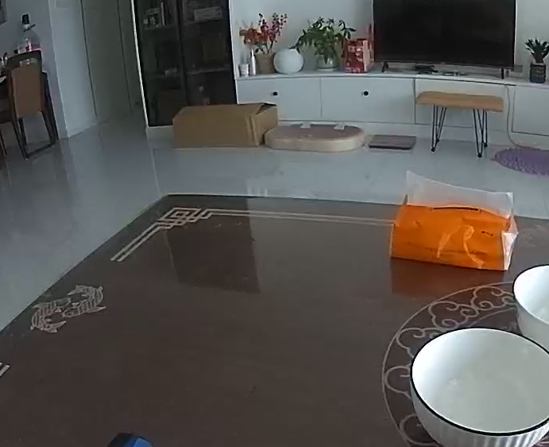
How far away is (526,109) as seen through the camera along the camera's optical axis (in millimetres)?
2528

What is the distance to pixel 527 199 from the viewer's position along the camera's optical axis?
195.8 centimetres

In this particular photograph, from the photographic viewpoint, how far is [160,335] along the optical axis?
500mm

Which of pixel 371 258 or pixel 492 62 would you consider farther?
pixel 492 62

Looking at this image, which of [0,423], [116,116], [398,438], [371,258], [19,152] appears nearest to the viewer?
[398,438]

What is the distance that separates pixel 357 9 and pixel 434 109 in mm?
822

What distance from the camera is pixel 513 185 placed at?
211.3 centimetres

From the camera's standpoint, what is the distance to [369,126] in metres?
2.955

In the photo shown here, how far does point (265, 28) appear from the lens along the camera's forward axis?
10.268 ft

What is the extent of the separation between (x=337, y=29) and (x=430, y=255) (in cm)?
273.2

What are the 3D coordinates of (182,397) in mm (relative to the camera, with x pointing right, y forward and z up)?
(-85, 410, -150)

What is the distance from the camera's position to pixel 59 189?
296.2cm

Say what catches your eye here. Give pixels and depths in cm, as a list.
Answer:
- orange soft packet (453,235): 54.8 cm
- dark brown glossy counter (225,386): 41.8 cm

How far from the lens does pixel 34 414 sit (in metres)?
0.405

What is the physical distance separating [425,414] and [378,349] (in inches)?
5.67

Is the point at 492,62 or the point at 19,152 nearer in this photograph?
the point at 492,62

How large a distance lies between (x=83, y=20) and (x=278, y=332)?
454.2 centimetres

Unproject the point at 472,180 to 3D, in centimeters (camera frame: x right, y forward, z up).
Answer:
(94.0, 222.1, 22.7)
